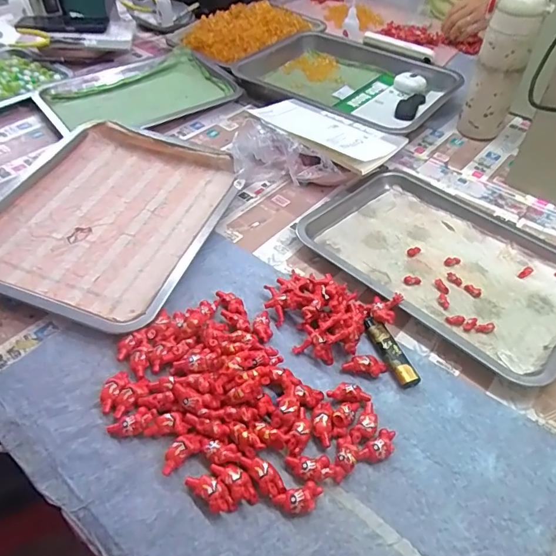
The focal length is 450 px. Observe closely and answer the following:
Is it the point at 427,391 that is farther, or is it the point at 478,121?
the point at 478,121

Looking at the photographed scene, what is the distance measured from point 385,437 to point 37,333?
0.347 meters

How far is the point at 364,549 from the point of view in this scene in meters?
0.330

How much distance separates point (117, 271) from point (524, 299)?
45.2 centimetres

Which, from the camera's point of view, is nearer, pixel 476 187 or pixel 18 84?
pixel 476 187

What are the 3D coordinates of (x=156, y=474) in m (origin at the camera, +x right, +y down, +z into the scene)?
(-0.097, 0.157, 0.362)

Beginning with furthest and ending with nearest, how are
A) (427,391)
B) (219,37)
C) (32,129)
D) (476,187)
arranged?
(219,37)
(32,129)
(476,187)
(427,391)

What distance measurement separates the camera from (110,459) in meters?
0.368

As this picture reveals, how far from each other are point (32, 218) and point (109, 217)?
0.300 ft

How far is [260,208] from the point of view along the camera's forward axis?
23.52 inches

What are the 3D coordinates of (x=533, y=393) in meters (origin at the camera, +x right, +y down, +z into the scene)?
(0.237, 0.107, 0.419)

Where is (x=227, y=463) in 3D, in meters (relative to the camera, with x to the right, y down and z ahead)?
(-0.040, 0.147, 0.359)

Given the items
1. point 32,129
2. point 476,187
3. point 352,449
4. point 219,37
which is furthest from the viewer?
point 219,37

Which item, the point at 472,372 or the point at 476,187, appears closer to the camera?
the point at 472,372

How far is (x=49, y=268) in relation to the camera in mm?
506

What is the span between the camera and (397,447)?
15.05 inches

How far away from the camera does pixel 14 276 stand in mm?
498

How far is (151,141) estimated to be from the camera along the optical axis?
64.5 centimetres

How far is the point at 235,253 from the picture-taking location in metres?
0.538

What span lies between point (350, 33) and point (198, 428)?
0.865 m

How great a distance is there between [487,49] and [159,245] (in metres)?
0.524

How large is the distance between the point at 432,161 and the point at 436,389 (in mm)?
397

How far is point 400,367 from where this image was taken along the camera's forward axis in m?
0.421
